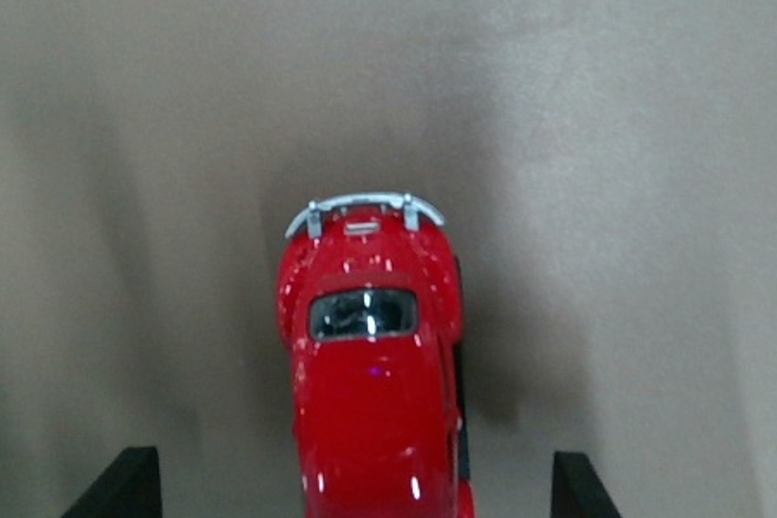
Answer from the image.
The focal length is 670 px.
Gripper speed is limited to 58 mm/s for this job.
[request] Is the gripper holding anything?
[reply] No, its fingers are open and do not appear to be touching anything.
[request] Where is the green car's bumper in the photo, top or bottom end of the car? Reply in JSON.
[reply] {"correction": "the car is red, not green", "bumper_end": "top"}
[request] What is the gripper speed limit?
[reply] 58 mm/s
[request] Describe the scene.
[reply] A shiny toy car sits on a plain greyish-beige surface, cut off by the bottom edge of the photo. The dark tips of the gripper show at the bottom on either side of it. Soft shadows fall across the surface.
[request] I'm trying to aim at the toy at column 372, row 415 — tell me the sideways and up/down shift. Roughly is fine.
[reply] Aligning the claw with the toy at column 372, row 415 in the gripper's frame takes 0 cm right and 3 cm up.
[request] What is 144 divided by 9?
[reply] 16
